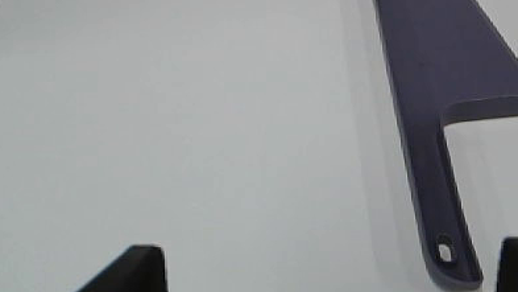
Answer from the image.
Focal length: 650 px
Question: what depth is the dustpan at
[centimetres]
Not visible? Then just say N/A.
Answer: 51.4 cm

